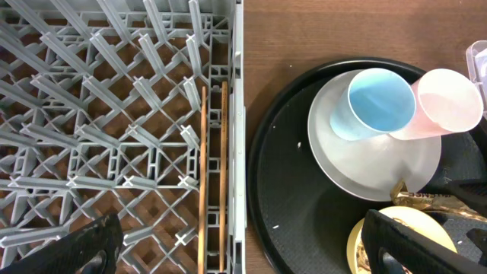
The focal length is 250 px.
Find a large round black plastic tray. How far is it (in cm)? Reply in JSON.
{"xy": [305, 213], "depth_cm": 32.4}
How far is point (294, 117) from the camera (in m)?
0.355
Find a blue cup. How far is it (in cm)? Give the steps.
Position in the image: (374, 110)
Opposite edges: (362, 71), (378, 134)
Size in pixels = sqrt((378 - 362)^2 + (134 - 71)^2) = 65 px
Physical size ≈ 7.4 cm
Distance = focal length * physical size / size in pixels = 250 * 7.4 / 65 = 28.5 cm
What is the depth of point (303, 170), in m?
0.338
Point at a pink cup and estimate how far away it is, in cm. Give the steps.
Position in the image: (447, 94)
Opposite edges: (429, 71), (439, 135)
Size in pixels = sqrt((439 - 429)^2 + (135 - 71)^2) = 65 px
Physical size ≈ 7.3 cm
Distance = focal length * physical size / size in pixels = 250 * 7.3 / 65 = 28.1 cm
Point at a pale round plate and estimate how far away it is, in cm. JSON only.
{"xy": [366, 164], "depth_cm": 34.3}
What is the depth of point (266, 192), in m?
0.327
